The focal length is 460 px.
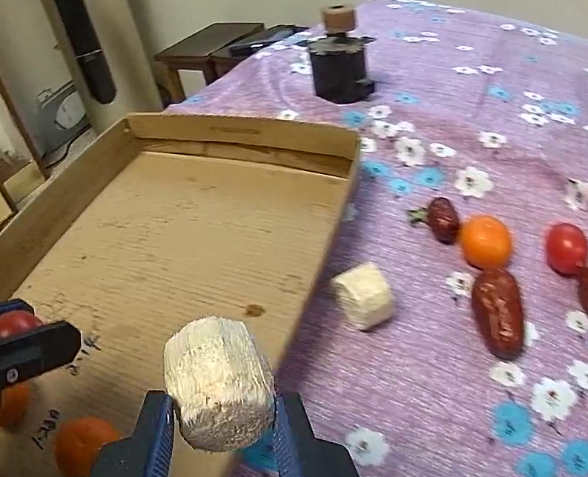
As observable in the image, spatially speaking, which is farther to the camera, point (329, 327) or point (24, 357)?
point (329, 327)

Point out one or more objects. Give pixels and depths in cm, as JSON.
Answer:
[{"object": "pale corn-cob chunk", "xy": [219, 385], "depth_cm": 10.8}, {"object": "dark cylindrical holder", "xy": [339, 67], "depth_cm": 41.1}, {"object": "small jujube", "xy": [443, 218], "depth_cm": 27.3}, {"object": "small tomato", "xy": [566, 248], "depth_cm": 23.9}]

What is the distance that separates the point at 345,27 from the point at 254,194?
201mm

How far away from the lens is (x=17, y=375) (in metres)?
0.133

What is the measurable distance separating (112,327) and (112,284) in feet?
0.114

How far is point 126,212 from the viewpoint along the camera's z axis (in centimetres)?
32.4

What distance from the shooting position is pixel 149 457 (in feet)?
0.263

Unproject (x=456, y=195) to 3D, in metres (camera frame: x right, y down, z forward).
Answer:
(0.118, -0.033, 0.316)

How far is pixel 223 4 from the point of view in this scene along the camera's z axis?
1667 millimetres

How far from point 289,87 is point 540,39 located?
397 millimetres

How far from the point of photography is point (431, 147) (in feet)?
1.102

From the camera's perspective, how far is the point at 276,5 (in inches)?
61.07

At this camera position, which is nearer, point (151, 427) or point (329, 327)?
point (151, 427)

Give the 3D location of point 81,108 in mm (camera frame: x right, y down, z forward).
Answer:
(-1053, -693, 2093)

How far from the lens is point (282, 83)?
1.544 feet

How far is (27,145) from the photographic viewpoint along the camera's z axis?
5.947 feet

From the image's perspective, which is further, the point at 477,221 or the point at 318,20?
the point at 318,20
